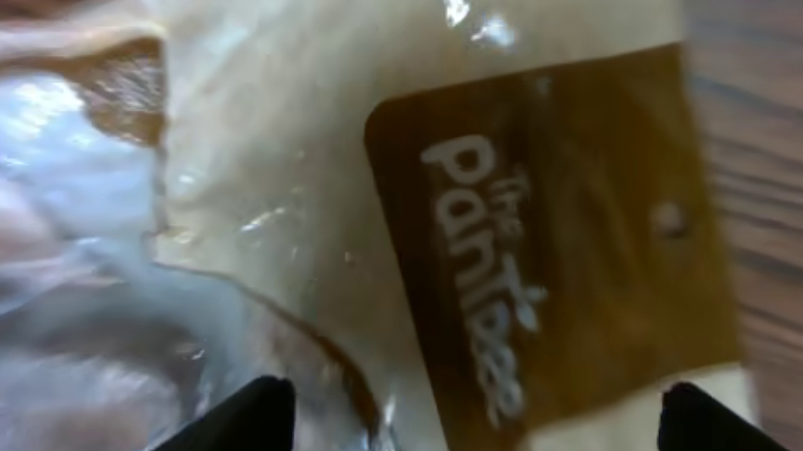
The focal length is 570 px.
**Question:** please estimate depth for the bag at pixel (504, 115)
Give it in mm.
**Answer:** 117

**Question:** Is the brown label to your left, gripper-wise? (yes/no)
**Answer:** No.

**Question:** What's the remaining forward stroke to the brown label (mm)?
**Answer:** 34

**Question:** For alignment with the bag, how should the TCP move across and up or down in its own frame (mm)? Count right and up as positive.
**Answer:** [5, 38]

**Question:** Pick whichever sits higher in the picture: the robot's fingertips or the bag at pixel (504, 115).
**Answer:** The bag at pixel (504, 115).

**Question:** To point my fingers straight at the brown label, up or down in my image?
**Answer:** up

